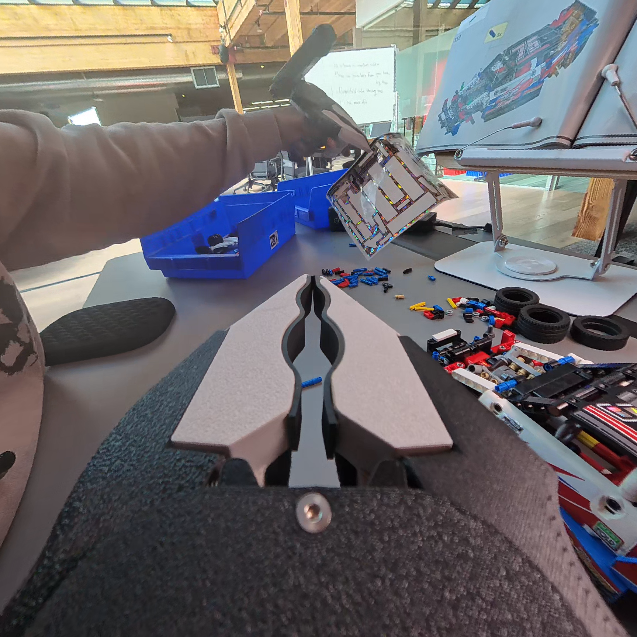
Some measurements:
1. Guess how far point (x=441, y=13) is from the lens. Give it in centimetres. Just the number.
425.9
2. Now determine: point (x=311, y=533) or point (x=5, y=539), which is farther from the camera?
point (x=5, y=539)
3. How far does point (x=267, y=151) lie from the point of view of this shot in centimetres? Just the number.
48.6
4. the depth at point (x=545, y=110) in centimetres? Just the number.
32.0
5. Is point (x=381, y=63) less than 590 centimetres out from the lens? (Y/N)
Y
